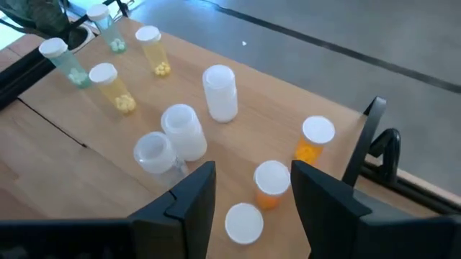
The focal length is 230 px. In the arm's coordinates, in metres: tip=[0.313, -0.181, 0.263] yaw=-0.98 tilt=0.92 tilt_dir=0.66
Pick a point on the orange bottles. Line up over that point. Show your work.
Orange bottles: pixel (270, 183)
Where the gripper would land: (257, 213)
Error right in the image: about 0.011 m
Error up in the image: about 0.016 m
Image right, in the arm's axes = (cos(yaw), sin(yaw)) = (cos(-0.98), sin(-0.98)) = (0.557, -0.830)
Image up, in the arm's axes = (-sin(yaw), cos(yaw)) = (0.830, 0.557)
Move = error right * image right + error up * image up = 0.011 * (0.557, -0.830) + 0.016 * (0.830, 0.557) = (0.019, 0.000) m
Target = tip + move = (0.313, -0.181) + (0.019, 0.000) = (0.332, -0.181) m
Length of the move = sqrt(0.019^2 + 0.000^2) = 0.019 m
Lined up to begin with (within 0.02 m)? 0.019 < 0.02, so yes
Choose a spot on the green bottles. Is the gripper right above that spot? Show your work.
Green bottles: pixel (61, 61)
Where the gripper would land: (257, 213)
Error right in the image: about -0.223 m
Error up in the image: about 0.171 m
Image right, in the arm's axes = (cos(yaw), sin(yaw)) = (cos(-0.98), sin(-0.98)) = (0.557, -0.830)
Image up, in the arm's axes = (-sin(yaw), cos(yaw)) = (0.830, 0.557)
Move = error right * image right + error up * image up = -0.223 * (0.557, -0.830) + 0.171 * (0.830, 0.557) = (0.018, 0.280) m
Target = tip + move = (0.313, -0.181) + (0.018, 0.280) = (0.331, 0.099) m
Length of the move = sqrt(0.018^2 + 0.280^2) = 0.281 m
Lined up (within 0.02 m)? 0.281 >= 0.02, so no
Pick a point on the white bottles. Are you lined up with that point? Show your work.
White bottles: pixel (183, 129)
Where the gripper would land: (257, 213)
Error right in the image: about -0.061 m
Error up in the image: about 0.065 m
Image right, in the arm's axes = (cos(yaw), sin(yaw)) = (cos(-0.98), sin(-0.98)) = (0.557, -0.830)
Image up, in the arm's axes = (-sin(yaw), cos(yaw)) = (0.830, 0.557)
Move = error right * image right + error up * image up = -0.061 * (0.557, -0.830) + 0.065 * (0.830, 0.557) = (0.020, 0.087) m
Target = tip + move = (0.313, -0.181) + (0.020, 0.087) = (0.333, -0.094) m
Length of the move = sqrt(0.020^2 + 0.087^2) = 0.089 m
Lined up (within 0.02 m)? 0.089 >= 0.02, so no
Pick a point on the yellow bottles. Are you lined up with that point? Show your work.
Yellow bottles: pixel (114, 85)
Where the gripper would land: (257, 213)
Error right in the image: about -0.145 m
Error up in the image: about 0.127 m
Image right, in the arm's axes = (cos(yaw), sin(yaw)) = (cos(-0.98), sin(-0.98)) = (0.557, -0.830)
Image up, in the arm's axes = (-sin(yaw), cos(yaw)) = (0.830, 0.557)
Move = error right * image right + error up * image up = -0.145 * (0.557, -0.830) + 0.127 * (0.830, 0.557) = (0.025, 0.191) m
Target = tip + move = (0.313, -0.181) + (0.025, 0.191) = (0.338, 0.010) m
Length of the move = sqrt(0.025^2 + 0.191^2) = 0.193 m
Lined up (within 0.02 m)? 0.193 >= 0.02, so no
